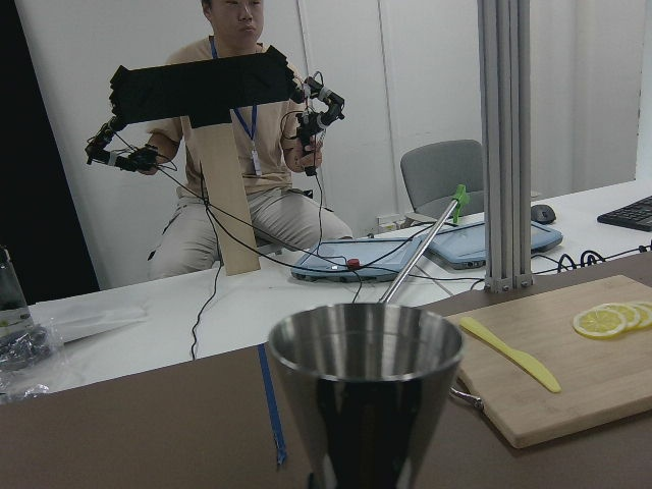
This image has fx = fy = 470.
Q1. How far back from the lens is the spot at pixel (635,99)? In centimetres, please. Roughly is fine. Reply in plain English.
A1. The depth at the spot at pixel (635,99) is 220 cm.

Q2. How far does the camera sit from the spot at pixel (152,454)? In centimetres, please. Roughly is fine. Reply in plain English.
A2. The camera is separated from the spot at pixel (152,454) by 50 cm.

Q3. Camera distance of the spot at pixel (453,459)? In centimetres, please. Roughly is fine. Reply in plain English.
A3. The spot at pixel (453,459) appears at a camera distance of 44 cm.

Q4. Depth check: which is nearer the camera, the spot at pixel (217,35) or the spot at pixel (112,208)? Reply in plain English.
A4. Of the spot at pixel (112,208) and the spot at pixel (217,35), the one nearer the lens is the spot at pixel (217,35).

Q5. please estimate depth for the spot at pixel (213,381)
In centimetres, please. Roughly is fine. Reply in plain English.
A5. From the lens, the spot at pixel (213,381) is about 62 cm away.

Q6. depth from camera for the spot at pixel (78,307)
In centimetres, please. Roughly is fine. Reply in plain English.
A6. Along the camera's viewing axis, the spot at pixel (78,307) is 105 cm out.

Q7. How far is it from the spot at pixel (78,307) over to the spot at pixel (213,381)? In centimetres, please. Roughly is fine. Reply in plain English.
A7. Between the spot at pixel (78,307) and the spot at pixel (213,381), the distance is 59 cm.

